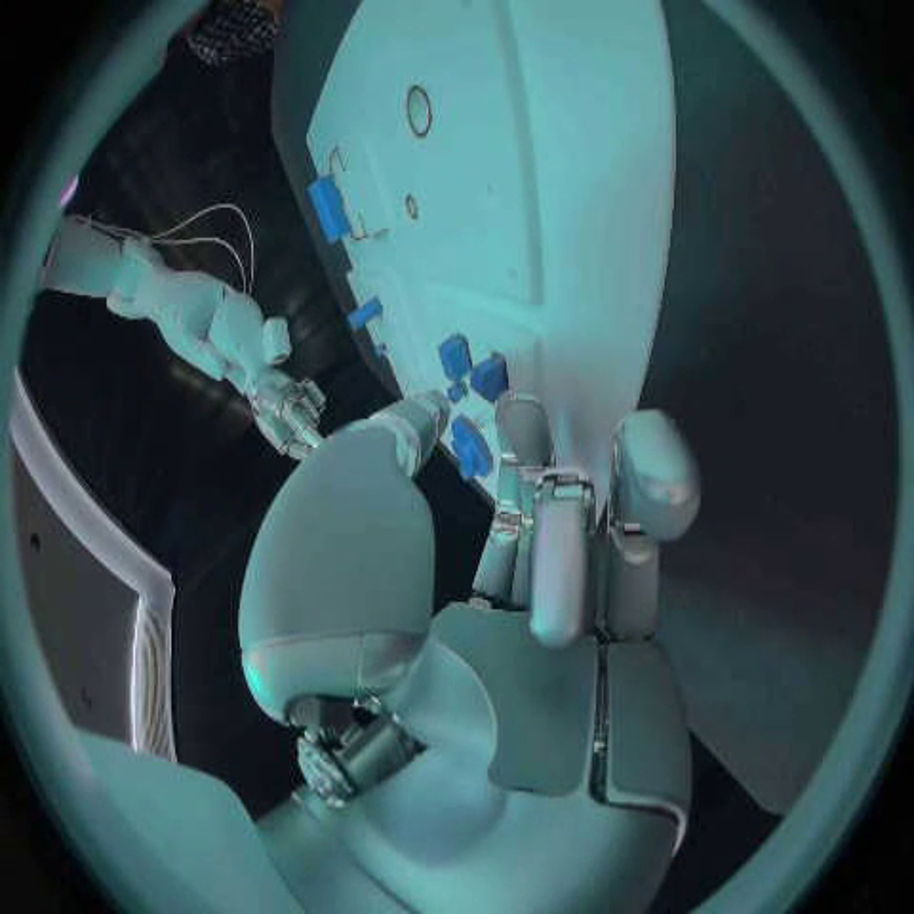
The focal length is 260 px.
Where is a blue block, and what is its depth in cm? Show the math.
Location: (490, 379)
Endpoints: (477, 391), (505, 363)
Span in the image = sqrt((505 - 477)^2 + (391 - 363)^2) = 40 px
Physical span: about 2.3 cm
Depth = focal length * physical span / span in the image = 260 * 2.3 / 40 = 14.9 cm
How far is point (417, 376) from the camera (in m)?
0.303
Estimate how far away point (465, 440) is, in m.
0.262
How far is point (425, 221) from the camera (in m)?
0.132
